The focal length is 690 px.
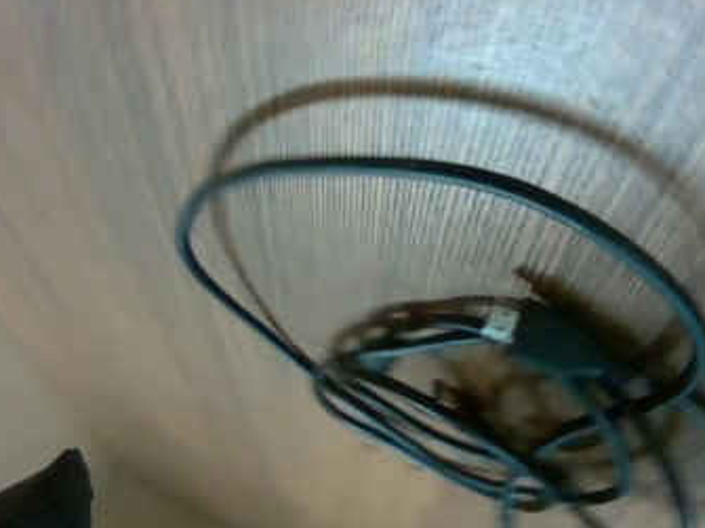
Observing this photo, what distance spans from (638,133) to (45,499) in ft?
0.462

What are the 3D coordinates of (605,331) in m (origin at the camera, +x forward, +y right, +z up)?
(0.220, 0.084, -0.022)

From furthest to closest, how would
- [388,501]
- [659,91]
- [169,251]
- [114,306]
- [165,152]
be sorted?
[388,501] → [114,306] → [169,251] → [165,152] → [659,91]

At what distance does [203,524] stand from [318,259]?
0.704 metres

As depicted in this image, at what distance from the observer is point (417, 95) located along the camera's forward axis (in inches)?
7.28

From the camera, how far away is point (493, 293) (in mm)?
234

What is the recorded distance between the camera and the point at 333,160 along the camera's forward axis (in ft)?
0.735

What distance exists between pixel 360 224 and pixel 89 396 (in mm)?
506

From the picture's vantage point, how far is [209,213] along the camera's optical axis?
290 mm

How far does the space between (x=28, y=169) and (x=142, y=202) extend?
0.240 feet

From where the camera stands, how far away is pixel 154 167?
0.284 meters

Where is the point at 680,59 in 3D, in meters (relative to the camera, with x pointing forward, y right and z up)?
(0.139, 0.071, 0.044)

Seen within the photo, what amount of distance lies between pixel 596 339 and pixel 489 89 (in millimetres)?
97

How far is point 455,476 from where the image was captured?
369 millimetres

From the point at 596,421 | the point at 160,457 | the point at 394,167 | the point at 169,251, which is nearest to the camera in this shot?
the point at 394,167

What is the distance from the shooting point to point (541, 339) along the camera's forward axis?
22.0cm

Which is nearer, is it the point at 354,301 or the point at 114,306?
the point at 354,301

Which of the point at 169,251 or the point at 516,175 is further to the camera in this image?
the point at 169,251

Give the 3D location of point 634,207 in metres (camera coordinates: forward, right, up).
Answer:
(0.175, 0.075, 0.015)

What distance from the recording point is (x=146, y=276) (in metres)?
0.374

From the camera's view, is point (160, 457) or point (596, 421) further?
point (160, 457)

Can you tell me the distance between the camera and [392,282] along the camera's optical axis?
0.261 m

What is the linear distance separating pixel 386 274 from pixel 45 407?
55.4 centimetres
